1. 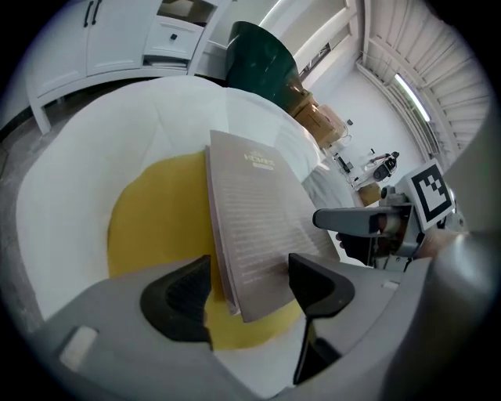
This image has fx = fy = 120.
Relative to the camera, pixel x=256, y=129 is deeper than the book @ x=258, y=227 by 0.23 m.
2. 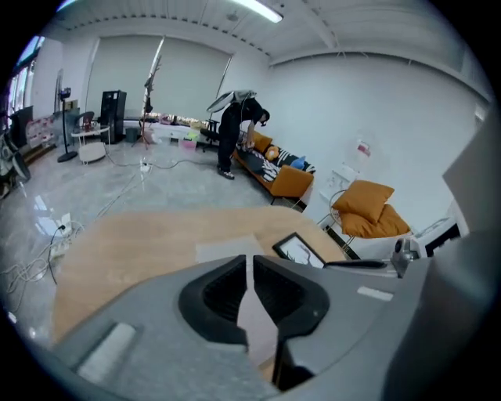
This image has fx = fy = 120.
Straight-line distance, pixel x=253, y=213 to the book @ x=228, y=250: 0.21 m.
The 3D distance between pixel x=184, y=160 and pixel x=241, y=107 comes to 1.26 m.
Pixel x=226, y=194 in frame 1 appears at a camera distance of 0.11 m.
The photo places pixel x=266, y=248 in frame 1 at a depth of 0.10 m.
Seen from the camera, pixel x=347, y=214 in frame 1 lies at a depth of 0.11 m.
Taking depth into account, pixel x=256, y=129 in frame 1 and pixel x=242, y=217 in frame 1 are 0.33 m apart.
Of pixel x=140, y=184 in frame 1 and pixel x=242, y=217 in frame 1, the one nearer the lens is pixel x=242, y=217 in frame 1.
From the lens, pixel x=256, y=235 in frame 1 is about 0.10 m away.
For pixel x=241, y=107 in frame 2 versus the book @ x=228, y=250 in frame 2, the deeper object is pixel x=241, y=107 in frame 2.
